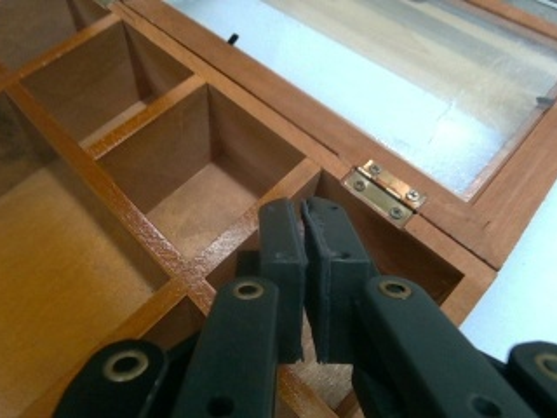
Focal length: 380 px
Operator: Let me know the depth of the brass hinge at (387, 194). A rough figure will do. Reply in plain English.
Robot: The camera is 131mm from the brass hinge at (387, 194).
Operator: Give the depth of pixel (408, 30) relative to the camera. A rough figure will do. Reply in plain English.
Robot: Maybe 255mm.
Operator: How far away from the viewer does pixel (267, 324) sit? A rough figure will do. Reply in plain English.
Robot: Maybe 61mm.
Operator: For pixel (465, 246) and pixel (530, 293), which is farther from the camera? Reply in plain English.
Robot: Pixel (530, 293) is further away.
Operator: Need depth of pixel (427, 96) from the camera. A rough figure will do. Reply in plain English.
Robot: I'd estimate 226mm.
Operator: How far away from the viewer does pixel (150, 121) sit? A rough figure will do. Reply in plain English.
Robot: Somewhere near 148mm.
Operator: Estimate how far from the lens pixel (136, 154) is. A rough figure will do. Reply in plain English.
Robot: 153mm.
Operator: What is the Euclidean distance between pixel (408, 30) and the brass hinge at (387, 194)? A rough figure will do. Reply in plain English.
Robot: Around 175mm, point to point.
